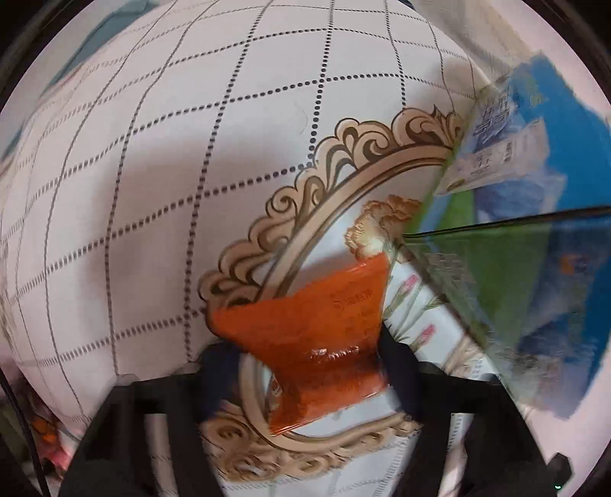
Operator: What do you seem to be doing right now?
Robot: I seem to be picking up or putting down a small packet with my gripper.
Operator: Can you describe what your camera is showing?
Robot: A small shiny orange packet is at the gripper's dark fingers, above a white cloth with dotted grid lines and an ornate gold-brown frame design, with a blue and green package on the right.
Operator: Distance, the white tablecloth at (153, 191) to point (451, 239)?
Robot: about 15.8 centimeters
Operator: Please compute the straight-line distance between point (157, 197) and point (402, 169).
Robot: about 14.9 centimeters
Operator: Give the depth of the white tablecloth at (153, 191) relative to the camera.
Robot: about 11.6 centimeters
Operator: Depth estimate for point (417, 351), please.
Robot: about 14.3 centimeters
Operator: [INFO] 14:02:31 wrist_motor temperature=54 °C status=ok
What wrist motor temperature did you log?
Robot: The logged wrist motor temperature is 54 °C.
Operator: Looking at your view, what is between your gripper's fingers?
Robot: A small orange packet
